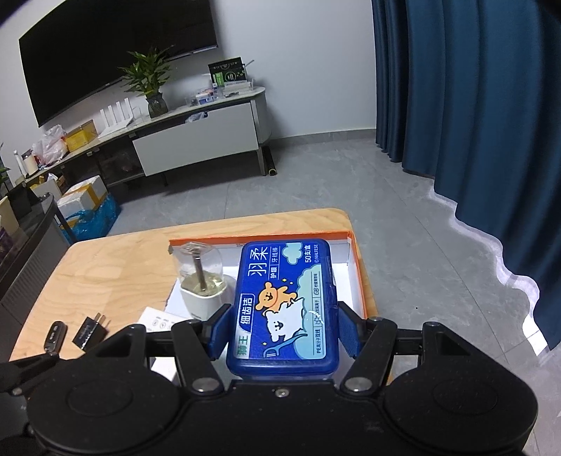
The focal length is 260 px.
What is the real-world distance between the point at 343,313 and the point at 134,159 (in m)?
1.445

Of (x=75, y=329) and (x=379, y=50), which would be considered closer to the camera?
(x=75, y=329)

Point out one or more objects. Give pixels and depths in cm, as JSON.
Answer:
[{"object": "domed cup", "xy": [203, 284], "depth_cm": 22.9}, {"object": "blue floss case", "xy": [284, 305], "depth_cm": 12.5}, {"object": "tray", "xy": [354, 260], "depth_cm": 25.6}]

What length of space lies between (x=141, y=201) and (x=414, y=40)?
63.74 inches

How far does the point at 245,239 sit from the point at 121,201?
146.0cm

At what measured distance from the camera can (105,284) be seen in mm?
335

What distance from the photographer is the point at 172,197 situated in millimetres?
1293

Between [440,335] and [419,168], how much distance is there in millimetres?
1306

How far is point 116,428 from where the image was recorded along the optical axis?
3.5cm

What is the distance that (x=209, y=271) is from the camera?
230 mm

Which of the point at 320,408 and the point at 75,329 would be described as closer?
the point at 320,408

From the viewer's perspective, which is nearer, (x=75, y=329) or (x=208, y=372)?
(x=208, y=372)

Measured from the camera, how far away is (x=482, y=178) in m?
0.700

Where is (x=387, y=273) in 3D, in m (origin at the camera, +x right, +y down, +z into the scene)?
(0.318, 0.081, 0.763)

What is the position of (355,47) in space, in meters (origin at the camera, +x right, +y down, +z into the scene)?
(0.399, -1.119, 1.117)

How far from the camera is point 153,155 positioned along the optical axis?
107.3 centimetres

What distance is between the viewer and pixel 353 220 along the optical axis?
0.972m

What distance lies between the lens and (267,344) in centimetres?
11.2
